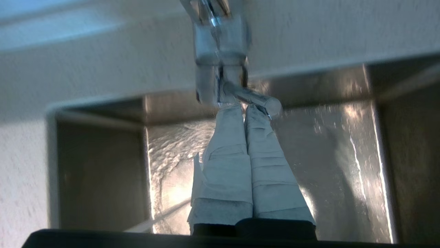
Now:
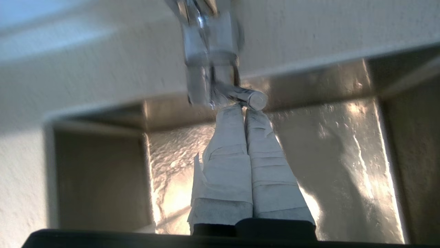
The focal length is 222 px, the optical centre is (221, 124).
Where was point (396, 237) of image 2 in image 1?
[385, 235]
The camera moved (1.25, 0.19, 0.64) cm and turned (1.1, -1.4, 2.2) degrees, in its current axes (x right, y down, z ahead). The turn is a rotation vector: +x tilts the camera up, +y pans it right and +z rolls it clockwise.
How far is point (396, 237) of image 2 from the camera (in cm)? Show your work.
In image 1: (385, 235)
Lens distortion: small
With the camera's turn undone = (385, 235) rotated by (-1.1, 1.4, -2.2) degrees = (400, 236)
Parallax in x = 400 - 396 = 4 px, too small to triangulate
Estimated depth ≈ 40.1 cm
